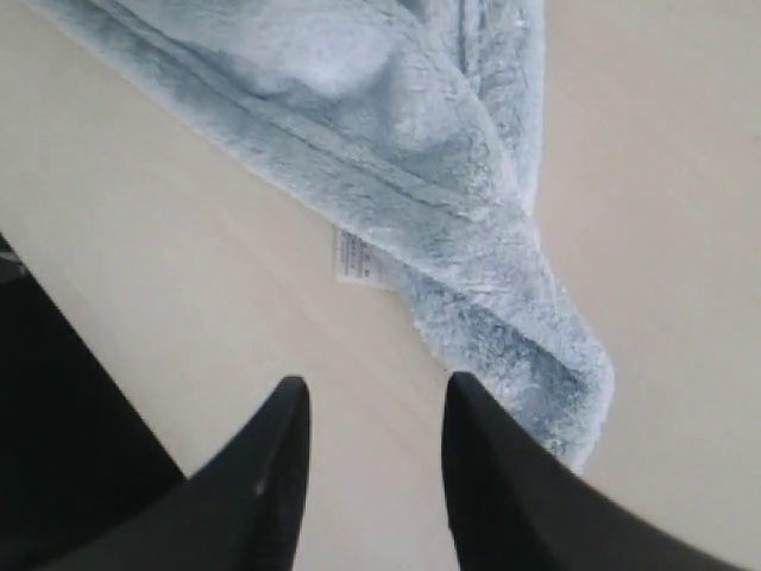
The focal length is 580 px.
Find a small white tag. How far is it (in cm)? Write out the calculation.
Location: (354, 255)
Opposite edges: (358, 283), (366, 242)
Size in pixels = √((366 - 358)² + (283 - 242)²) = 42 px
Physical size ≈ 1.5 cm
Distance from the camera = focal length · physical size / size in pixels = 580 · 1.5 / 42 = 20.7 cm
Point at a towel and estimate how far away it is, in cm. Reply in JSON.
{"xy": [476, 238], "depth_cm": 18.9}
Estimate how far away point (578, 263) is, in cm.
18.3
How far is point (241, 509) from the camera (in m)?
0.07
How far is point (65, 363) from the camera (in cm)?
26.1
